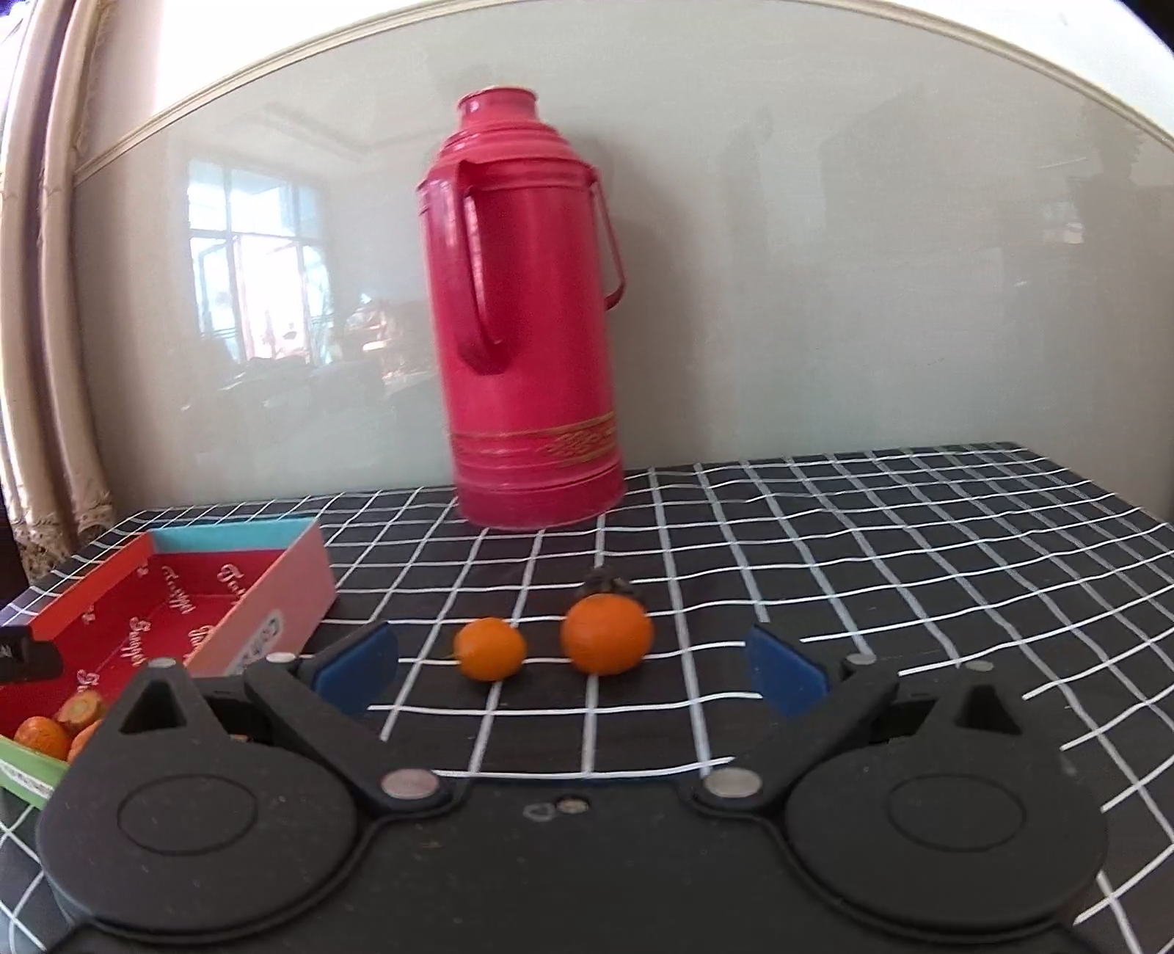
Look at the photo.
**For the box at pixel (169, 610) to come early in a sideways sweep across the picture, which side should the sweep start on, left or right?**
left

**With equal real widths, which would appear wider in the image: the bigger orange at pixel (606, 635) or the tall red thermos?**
the bigger orange

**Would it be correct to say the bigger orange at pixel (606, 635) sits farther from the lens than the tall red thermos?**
no

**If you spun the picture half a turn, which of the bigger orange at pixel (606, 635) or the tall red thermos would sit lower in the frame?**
the tall red thermos

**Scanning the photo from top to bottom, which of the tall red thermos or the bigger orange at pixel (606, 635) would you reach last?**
the bigger orange

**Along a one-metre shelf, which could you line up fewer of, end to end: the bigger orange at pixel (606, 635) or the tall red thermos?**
the tall red thermos

